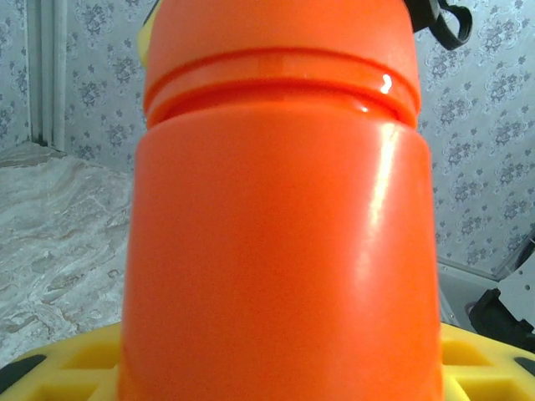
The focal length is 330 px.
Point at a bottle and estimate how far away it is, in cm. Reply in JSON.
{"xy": [280, 208], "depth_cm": 4.8}
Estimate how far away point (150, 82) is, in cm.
6.0
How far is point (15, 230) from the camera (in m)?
0.414
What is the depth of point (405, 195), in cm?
5.5
